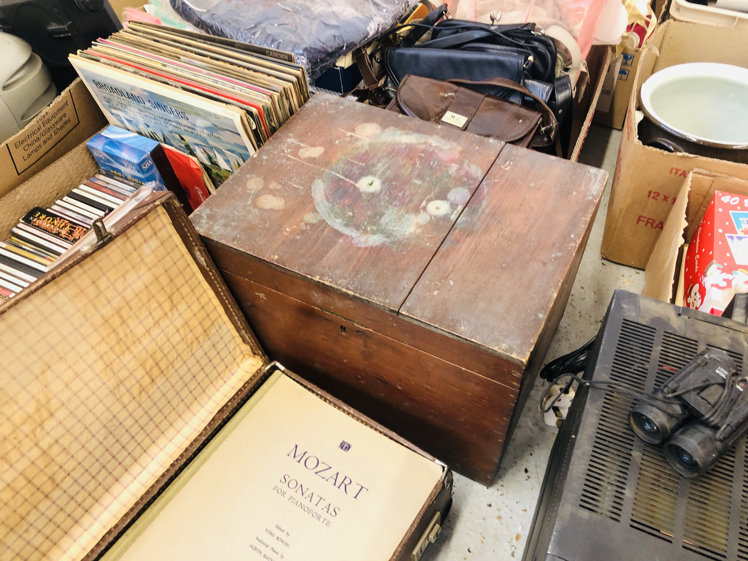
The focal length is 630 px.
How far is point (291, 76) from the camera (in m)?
0.872
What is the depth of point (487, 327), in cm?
65.9
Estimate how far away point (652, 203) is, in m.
1.010
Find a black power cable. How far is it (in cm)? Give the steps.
Location: (568, 363)
Opposite edges: (541, 378), (595, 338)
Apparent size = sqrt((595 - 541)**2 + (378 - 338)**2) = 67 px
Real size ~ 9.4 cm
Distance from the camera = focal length * real size / apparent size = 630 * 9.4 / 67 = 88.4 cm
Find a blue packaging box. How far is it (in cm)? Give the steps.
Location: (126, 155)
Opposite edges: (92, 136), (165, 183)
Apparent size = sqrt((165 - 92)**2 + (183 - 136)**2) = 87 px
Real size ~ 13.1 cm
Distance from the camera = focal length * real size / apparent size = 630 * 13.1 / 87 = 94.9 cm
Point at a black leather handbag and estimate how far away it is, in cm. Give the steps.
Location: (482, 57)
Opposite edges: (388, 49), (569, 78)
Apparent size = sqrt((569 - 388)**2 + (78 - 49)**2) = 183 px
Real size ~ 29.4 cm
Distance from the camera = focal length * real size / apparent size = 630 * 29.4 / 183 = 101.2 cm
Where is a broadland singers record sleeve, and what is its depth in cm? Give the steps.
Location: (170, 117)
Opposite edges: (71, 63), (249, 155)
Apparent size = sqrt((249 - 71)**2 + (155 - 63)**2) = 200 px
Real size ~ 28.6 cm
Distance from the camera = focal length * real size / apparent size = 630 * 28.6 / 200 = 90.1 cm
